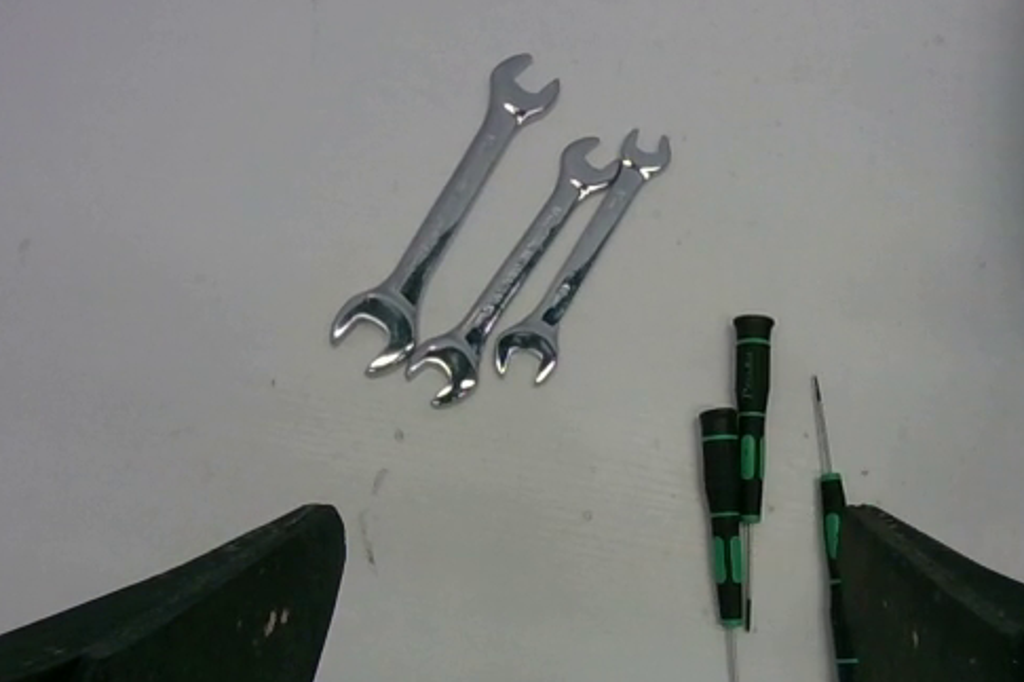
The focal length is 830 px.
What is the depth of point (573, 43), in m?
0.425
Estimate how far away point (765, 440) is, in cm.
38.3
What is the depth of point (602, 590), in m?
0.366
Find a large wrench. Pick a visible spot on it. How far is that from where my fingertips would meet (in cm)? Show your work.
Where the fingertips would meet: pixel (587, 524), depth ~ 14.9 cm
Large wrench: pixel (457, 349), depth ~ 37.9 cm
Forward = object depth - fingertip depth = 37.9 - 14.9 = 23.0 cm
Right of the fingertips ~ -6.9 cm
Down from the fingertips ~ -5.5 cm
Distance = sqrt(forward**2 + right**2 + down**2) = sqrt(23.0**2 + (-6.9)**2 + (-5.5)**2) = 24.6 cm
